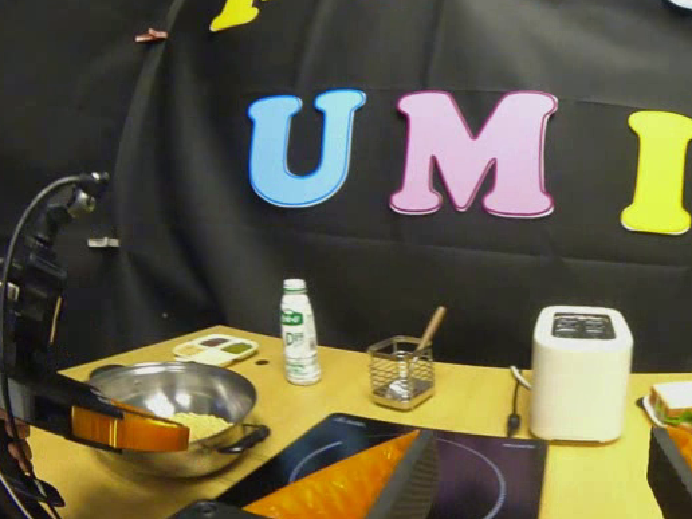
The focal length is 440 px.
is the point at (495,43) more distant from the lens than the point at (671,496) Yes.
Distance of the point at (668,270) from the lens? Use millimeters. 737mm.
Give me the range from the camera to the point at (675,67). Use millimeters. 675mm.
Find the distance between the point at (393,318) and the camera. Use millimeters. 1044mm.
Less than 2000mm from the camera: is that where the point at (487,172) is? Yes.
Report the depth value at the point at (240,157). Use millimeters. 1111mm.
dist the point at (671,496) to the point at (487,172)? Use millimeters. 896mm.
Can you estimate how far the point at (393,318) is from the point at (240,157)? Use millimeters. 610mm.
